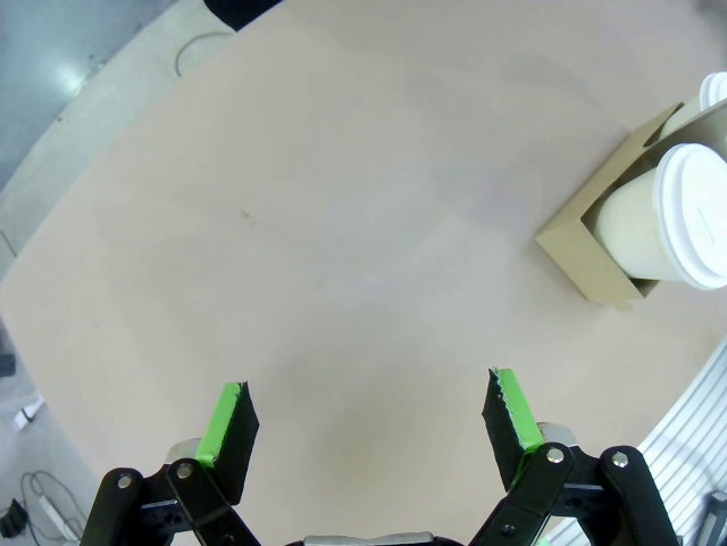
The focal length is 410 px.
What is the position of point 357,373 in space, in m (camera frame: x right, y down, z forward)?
(-0.005, 0.082, 0.350)

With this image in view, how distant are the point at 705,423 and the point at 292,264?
26.67 inches

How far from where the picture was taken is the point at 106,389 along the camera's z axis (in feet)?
1.154

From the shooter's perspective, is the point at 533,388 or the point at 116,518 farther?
the point at 533,388

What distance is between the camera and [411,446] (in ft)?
1.131

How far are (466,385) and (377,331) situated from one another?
92mm

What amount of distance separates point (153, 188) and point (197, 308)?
0.422 feet

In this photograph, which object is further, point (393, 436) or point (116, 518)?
point (393, 436)

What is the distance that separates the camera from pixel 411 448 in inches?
13.57

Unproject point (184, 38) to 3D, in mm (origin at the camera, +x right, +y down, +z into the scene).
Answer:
(-692, -933, 1306)

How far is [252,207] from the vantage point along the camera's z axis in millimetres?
361

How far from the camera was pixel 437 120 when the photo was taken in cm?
36.3

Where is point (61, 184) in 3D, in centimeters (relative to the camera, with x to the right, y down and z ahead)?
(-117.7, -36.8, 128.1)

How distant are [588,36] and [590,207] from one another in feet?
0.804

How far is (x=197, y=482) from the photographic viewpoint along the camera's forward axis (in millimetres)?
86

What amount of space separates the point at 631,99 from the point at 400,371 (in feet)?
1.276

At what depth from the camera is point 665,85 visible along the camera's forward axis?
0.364m

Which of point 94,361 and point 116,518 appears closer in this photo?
point 116,518

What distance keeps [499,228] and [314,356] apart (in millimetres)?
200

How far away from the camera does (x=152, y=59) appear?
51.29 inches

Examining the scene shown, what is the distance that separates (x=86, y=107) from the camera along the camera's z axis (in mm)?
1299
